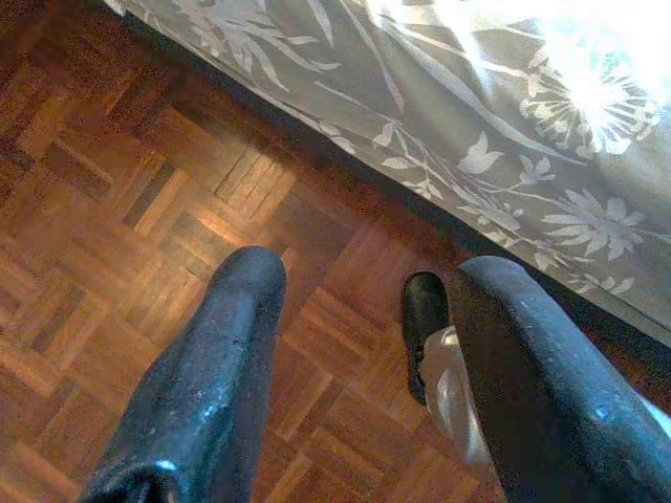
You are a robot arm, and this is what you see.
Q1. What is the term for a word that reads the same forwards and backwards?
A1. Such a word is called a palindrome.

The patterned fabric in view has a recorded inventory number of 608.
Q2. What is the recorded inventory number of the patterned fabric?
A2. The recorded inventory number of the patterned fabric is 608.

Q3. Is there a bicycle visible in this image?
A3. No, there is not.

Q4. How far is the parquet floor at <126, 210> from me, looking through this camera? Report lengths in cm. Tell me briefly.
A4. Looks like 69.2 centimetres.

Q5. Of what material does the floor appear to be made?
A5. The floor appears to be made of wood.

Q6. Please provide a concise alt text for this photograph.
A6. Two dark gripper fingers extend over a brown parquet floor beside a pale fabric with a floral pattern.

